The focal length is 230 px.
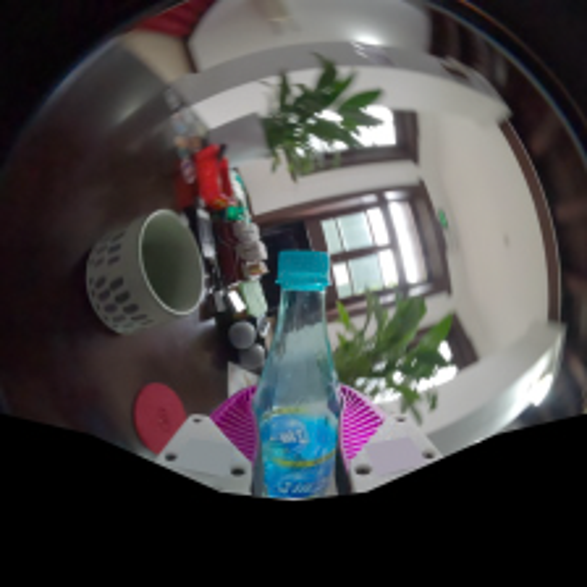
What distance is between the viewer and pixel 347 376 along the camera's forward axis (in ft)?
1.92

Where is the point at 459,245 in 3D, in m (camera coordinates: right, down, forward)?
(2.651, -0.758, 2.909)

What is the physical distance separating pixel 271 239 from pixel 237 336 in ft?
2.32

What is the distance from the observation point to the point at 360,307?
132.91 inches

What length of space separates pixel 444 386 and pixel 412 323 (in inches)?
41.16

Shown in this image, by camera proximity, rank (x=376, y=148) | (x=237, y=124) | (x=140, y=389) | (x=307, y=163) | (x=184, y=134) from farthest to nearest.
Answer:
(x=376, y=148) > (x=307, y=163) > (x=237, y=124) > (x=184, y=134) > (x=140, y=389)

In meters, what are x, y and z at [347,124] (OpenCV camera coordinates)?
(0.147, -0.474, 0.504)

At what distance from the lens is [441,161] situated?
2.56 m

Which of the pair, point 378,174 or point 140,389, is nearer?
point 140,389

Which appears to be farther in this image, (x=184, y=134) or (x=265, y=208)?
(x=265, y=208)

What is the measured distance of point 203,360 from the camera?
1.098 feet

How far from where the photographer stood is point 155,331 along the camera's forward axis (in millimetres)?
245

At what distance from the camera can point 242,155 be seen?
0.56 metres

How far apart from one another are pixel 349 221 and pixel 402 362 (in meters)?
3.20

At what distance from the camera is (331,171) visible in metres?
3.15

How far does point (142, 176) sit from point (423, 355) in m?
0.72

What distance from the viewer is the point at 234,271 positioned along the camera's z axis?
1.644 ft

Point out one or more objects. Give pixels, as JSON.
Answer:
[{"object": "dark bench", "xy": [106, 381]}, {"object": "pale green ceramic mug", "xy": [145, 271]}]
